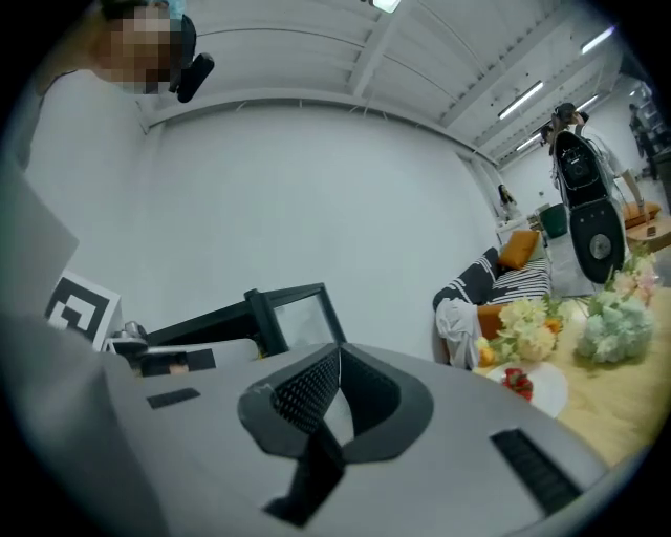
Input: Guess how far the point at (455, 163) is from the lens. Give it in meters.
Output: 1.960
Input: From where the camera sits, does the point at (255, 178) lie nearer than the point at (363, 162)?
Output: Yep
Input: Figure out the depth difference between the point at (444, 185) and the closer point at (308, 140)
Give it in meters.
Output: 0.510
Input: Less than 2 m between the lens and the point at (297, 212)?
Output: Yep
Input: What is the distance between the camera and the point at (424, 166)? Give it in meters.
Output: 1.485
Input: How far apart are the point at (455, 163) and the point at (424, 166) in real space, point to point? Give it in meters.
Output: 1.185
